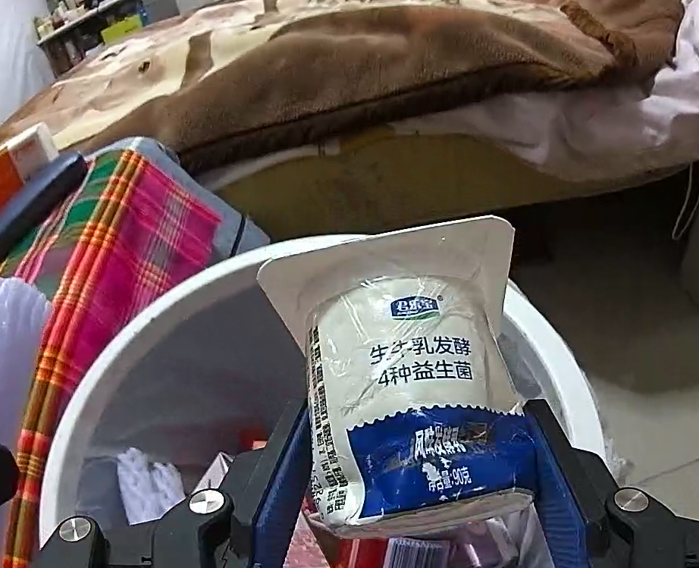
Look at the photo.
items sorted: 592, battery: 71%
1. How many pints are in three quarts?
6 pints
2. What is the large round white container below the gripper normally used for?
holding rubbish
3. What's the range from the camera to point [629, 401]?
63.1 cm.
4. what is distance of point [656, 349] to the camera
67.4 cm.
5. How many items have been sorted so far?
592 items
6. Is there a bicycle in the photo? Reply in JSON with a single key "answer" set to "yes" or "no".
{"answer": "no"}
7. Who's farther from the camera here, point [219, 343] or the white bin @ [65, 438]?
Point [219, 343].
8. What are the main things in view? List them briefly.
yogurt cup, gripper, white bin, plaid cloth, brown blanket, bed
